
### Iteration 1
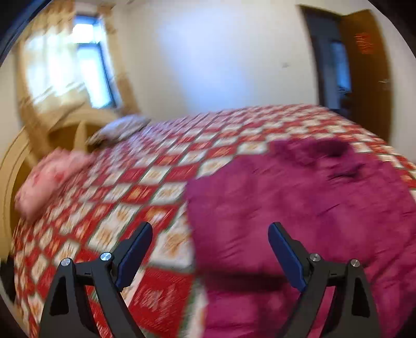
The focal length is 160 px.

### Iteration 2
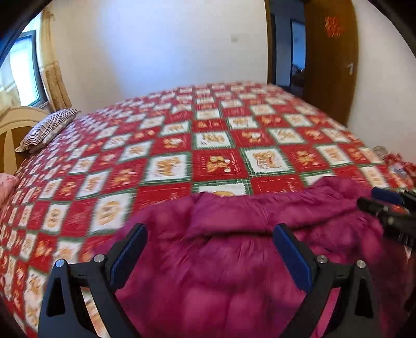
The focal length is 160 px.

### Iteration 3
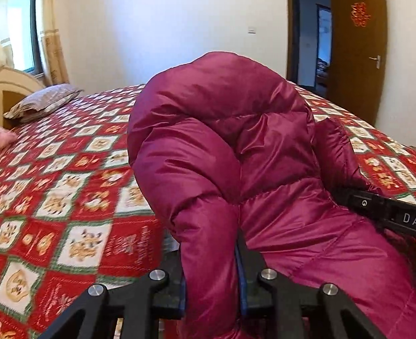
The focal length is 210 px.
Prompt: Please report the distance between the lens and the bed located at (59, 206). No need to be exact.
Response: 0.30 m

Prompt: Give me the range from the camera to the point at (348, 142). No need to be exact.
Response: 0.16 m

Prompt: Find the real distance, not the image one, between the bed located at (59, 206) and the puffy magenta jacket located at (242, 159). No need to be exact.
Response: 0.34 m

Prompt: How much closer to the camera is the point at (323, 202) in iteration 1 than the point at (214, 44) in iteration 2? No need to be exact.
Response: 1.16 m

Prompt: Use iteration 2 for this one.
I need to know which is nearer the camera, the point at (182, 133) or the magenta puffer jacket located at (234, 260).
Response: the magenta puffer jacket located at (234, 260)

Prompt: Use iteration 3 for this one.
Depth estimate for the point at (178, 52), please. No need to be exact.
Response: 1.96 m

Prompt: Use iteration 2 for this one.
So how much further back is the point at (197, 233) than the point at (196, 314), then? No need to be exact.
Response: 0.06 m

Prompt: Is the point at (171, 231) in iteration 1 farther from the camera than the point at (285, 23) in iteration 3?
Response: no

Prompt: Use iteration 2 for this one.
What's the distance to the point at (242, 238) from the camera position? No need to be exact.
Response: 0.17 m

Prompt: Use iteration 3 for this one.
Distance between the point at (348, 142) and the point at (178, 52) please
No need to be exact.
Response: 2.24 m

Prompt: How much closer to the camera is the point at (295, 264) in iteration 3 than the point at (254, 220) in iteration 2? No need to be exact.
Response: 0.07 m

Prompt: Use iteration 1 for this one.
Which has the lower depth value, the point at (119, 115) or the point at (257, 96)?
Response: the point at (119, 115)

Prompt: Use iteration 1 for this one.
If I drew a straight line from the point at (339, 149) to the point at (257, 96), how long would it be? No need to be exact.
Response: 1.90 m

